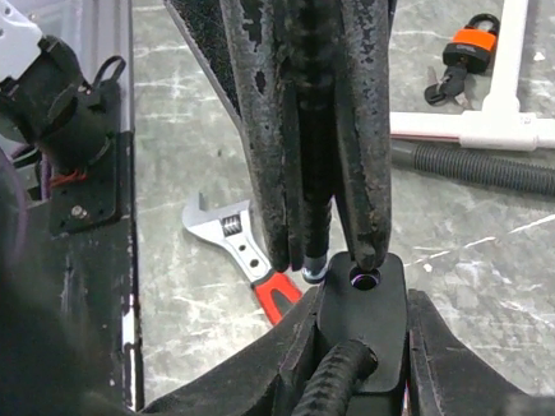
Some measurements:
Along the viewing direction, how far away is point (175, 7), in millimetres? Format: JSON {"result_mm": 121}
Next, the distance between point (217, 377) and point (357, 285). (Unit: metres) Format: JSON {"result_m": 0.043}
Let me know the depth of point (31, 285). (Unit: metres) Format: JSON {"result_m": 0.577}
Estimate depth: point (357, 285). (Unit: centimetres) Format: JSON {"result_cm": 12.0}
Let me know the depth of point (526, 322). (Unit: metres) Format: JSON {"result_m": 0.401}
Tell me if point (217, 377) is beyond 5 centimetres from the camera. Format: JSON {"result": true}
